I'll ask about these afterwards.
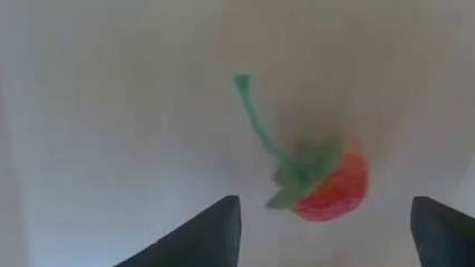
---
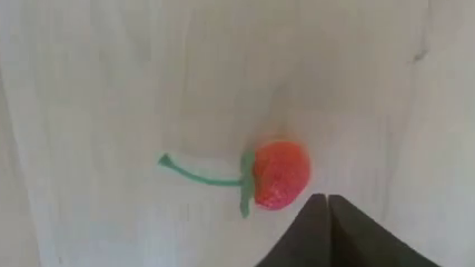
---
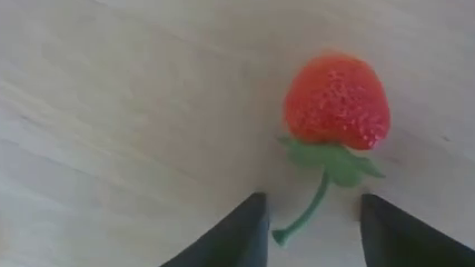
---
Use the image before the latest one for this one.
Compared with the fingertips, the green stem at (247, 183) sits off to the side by 2.5cm left.
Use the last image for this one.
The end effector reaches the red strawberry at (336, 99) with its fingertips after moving 0.2cm right, 3.6cm up and 0.8cm back.
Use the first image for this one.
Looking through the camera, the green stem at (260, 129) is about 11.1cm away.
